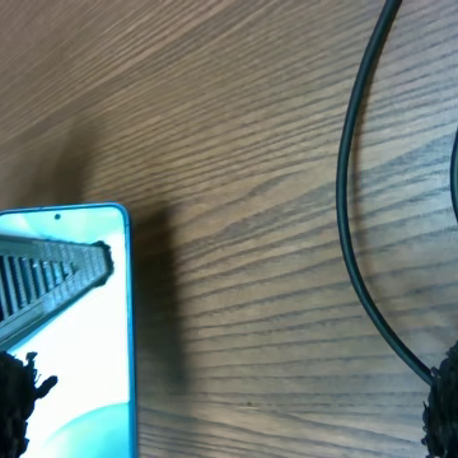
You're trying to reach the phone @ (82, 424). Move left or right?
left

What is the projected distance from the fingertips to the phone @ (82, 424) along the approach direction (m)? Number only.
0.073

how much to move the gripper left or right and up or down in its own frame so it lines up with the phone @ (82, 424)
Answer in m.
0.077 to the left / 0.103 down

